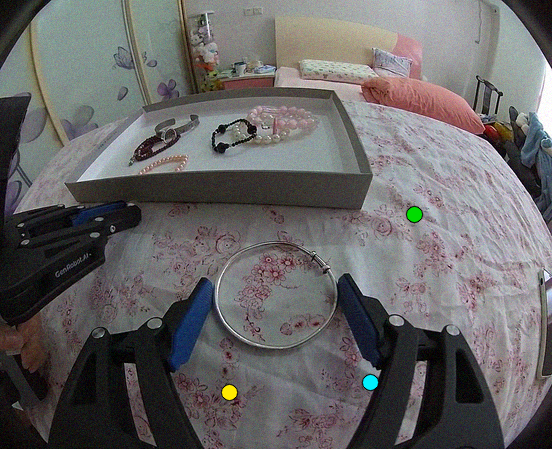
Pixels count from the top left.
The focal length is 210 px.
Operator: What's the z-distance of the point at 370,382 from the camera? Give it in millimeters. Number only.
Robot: 83
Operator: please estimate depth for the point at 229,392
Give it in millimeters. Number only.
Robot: 85
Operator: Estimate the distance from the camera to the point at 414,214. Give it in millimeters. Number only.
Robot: 153
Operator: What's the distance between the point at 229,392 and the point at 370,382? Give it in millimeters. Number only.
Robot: 75
